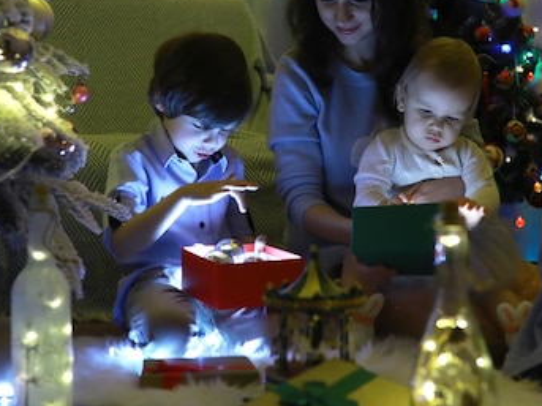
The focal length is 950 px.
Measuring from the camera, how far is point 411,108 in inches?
71.9

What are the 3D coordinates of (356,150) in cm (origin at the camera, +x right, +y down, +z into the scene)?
(18, -11, 199)

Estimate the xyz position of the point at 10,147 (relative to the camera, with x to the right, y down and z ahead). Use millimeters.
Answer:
(-392, -83, 1430)

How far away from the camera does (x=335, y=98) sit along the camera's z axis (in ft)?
6.64

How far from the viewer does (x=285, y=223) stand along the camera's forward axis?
2.33m

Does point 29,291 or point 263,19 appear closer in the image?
point 29,291

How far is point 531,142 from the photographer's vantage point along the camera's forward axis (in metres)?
3.00

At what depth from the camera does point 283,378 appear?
1333 millimetres

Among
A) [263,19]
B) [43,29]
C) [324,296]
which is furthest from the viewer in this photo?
[263,19]

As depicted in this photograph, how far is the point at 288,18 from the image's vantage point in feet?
6.64

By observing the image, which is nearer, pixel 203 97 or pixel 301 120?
pixel 203 97

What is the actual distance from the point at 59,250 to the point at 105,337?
1.35ft

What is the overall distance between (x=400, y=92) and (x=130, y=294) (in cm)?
66

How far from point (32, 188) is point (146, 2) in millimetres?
1691

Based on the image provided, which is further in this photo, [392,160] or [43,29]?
[392,160]

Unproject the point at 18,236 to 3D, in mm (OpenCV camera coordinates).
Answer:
(-398, 52, 1495)

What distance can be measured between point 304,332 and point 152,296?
0.45 meters

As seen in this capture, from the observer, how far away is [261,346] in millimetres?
1753

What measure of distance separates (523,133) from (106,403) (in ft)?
6.31

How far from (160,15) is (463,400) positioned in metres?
2.20

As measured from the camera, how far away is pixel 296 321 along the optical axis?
4.40 feet

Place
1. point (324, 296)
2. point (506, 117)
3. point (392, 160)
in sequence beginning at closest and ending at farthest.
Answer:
point (324, 296)
point (392, 160)
point (506, 117)

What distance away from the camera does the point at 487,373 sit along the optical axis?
3.41 ft
